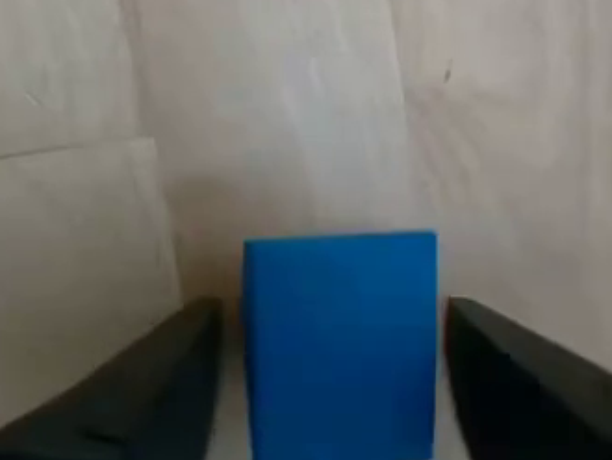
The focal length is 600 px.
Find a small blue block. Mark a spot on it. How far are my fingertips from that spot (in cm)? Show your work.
Where the fingertips would meet: at (335, 321), depth ≈ 10.9 cm
Small blue block: at (340, 290), depth ≈ 9.0 cm
Ahead = object depth − fingertip depth = 9.0 − 10.9 = -1.9 cm
Right of the fingertips ≈ -0.1 cm
Down from the fingertips ≈ -0.8 cm
Distance = √(ahead² + right² + down²) = √((-1.9)² + (-0.1)² + (-0.8)²) = 2.1 cm
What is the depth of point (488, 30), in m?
0.117
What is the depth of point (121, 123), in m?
0.110
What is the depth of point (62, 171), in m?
0.109
